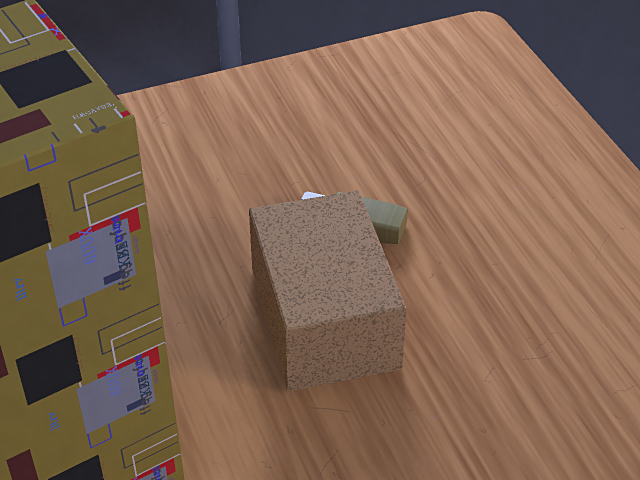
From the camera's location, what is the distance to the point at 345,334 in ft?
1.630

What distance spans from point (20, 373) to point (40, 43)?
0.335ft

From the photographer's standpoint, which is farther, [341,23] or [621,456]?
[341,23]

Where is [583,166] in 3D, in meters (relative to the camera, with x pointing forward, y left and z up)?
(0.619, -0.135, 0.038)

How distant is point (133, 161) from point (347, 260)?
179mm

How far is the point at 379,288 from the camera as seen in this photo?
50.2 cm

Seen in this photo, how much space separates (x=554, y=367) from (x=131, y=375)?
20.2 centimetres

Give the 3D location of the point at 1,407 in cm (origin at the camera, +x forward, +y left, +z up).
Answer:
(38.2, 10.1, -5.3)

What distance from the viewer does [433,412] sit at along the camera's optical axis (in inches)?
19.96

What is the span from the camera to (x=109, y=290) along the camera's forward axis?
377mm

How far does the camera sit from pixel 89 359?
391mm

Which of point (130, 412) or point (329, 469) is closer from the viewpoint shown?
point (130, 412)

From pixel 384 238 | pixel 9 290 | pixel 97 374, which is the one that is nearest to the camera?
pixel 9 290

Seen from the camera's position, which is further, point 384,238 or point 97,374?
point 384,238

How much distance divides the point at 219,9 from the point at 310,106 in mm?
920

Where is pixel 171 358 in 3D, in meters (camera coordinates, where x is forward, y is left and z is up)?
(0.528, 0.065, -0.052)

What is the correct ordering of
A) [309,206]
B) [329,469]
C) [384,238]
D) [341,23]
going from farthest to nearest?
[341,23]
[384,238]
[309,206]
[329,469]

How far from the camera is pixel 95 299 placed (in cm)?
37.6

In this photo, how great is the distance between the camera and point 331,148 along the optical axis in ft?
2.064

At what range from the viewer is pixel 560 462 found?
1.604 ft

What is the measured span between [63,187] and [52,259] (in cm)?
2.6

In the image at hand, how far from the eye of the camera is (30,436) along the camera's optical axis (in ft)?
1.306
